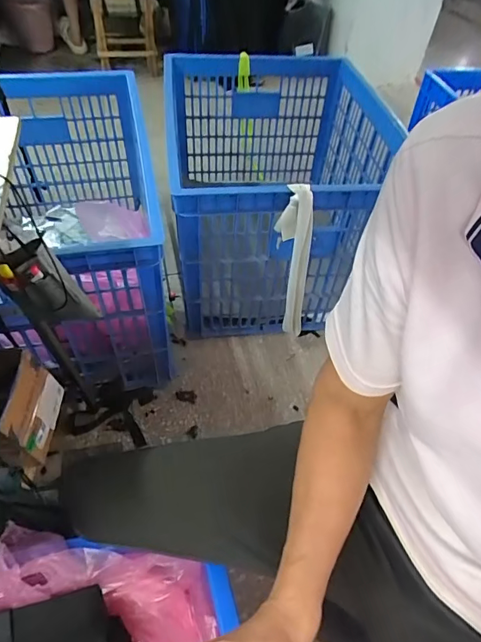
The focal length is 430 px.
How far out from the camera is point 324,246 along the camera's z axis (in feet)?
3.453

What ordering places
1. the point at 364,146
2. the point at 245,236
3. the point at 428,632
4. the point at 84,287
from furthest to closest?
the point at 364,146 > the point at 245,236 > the point at 84,287 > the point at 428,632

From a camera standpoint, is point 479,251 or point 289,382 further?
point 289,382

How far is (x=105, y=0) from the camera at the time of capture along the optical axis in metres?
1.935

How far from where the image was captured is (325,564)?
31.2 centimetres

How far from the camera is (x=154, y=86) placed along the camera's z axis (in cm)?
209.0

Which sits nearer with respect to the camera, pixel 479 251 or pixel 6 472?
pixel 479 251

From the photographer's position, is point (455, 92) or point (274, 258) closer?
point (274, 258)

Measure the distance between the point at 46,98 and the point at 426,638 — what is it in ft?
4.632

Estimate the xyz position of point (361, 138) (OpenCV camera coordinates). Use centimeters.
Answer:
(38.1, -57.5, 134.0)

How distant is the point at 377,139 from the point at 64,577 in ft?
4.195

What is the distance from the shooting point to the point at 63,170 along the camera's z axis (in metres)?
1.416

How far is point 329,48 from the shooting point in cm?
240.9

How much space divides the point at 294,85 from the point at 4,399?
1.371 metres

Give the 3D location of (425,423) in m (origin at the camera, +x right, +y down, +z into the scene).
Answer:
(0.131, 0.073, 0.302)

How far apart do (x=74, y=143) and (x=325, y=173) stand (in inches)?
35.91

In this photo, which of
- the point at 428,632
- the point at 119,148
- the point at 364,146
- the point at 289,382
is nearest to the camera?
the point at 428,632

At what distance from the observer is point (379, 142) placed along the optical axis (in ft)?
4.090

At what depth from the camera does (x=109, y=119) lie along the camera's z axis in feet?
4.312

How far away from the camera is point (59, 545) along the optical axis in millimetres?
507

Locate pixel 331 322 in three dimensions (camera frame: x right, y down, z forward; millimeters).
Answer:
(77, 1, 363)

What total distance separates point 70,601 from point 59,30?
269.4 centimetres

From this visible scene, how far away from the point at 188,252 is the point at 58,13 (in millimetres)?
1960
